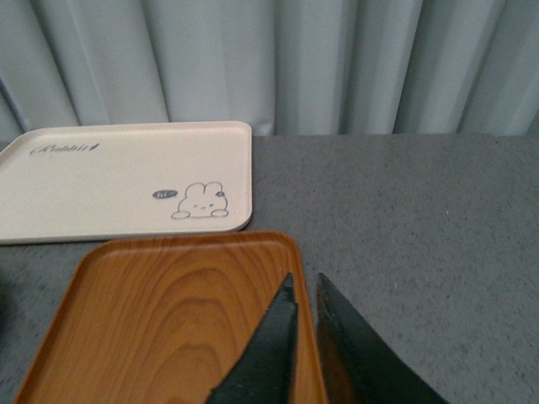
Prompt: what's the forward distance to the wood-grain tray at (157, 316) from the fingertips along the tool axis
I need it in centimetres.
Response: 13.3

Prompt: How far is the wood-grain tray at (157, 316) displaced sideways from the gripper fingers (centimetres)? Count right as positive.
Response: -10.8

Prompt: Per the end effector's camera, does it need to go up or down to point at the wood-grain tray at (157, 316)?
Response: down

